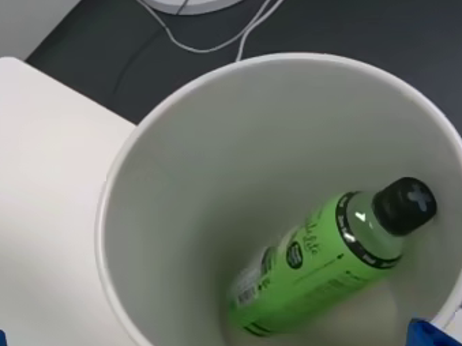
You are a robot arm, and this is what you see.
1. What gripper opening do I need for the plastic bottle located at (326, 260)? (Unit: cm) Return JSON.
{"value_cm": 5.8}
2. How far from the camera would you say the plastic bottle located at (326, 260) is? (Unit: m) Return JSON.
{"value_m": 0.343}
